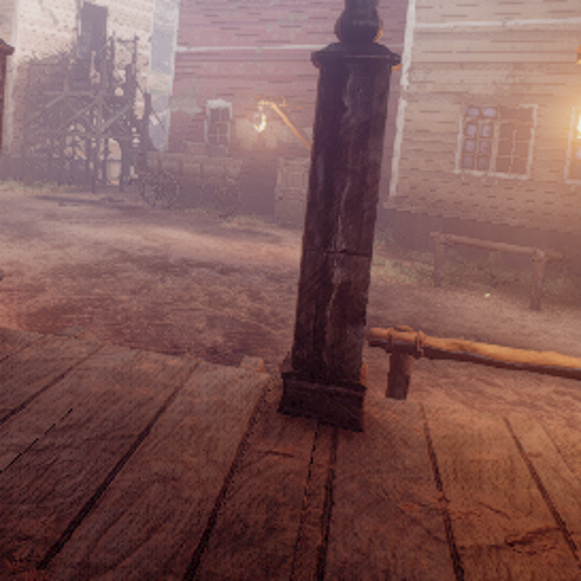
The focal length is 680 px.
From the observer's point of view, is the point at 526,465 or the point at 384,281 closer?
the point at 526,465

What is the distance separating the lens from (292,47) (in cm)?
1974

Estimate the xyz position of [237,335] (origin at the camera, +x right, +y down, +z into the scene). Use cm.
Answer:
(-66, 46, 797)

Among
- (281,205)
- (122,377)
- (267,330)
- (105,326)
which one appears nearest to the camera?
(122,377)

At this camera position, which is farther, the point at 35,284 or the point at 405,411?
the point at 35,284

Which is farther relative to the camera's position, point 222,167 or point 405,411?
point 222,167

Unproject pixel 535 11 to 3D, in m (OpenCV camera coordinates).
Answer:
(4.80, -5.71, 14.43)

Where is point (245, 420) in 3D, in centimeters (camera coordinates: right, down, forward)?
(-23, 55, 315)

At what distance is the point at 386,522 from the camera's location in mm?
2556

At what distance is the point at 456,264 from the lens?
14.3 metres

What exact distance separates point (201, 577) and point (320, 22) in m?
19.3

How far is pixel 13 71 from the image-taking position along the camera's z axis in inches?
874

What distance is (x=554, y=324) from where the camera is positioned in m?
10.6

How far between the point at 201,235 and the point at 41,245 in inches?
169

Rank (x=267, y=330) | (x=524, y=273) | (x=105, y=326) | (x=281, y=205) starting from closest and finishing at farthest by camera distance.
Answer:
(x=105, y=326) → (x=267, y=330) → (x=524, y=273) → (x=281, y=205)

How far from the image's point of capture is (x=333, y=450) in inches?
120

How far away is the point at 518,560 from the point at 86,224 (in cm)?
1361

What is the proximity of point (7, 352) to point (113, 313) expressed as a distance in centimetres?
467

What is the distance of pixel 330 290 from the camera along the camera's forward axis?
3.19m

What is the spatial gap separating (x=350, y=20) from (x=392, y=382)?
322cm

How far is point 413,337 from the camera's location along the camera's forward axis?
539cm

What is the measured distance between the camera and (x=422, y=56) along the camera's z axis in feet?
50.7

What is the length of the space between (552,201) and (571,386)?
26.0ft
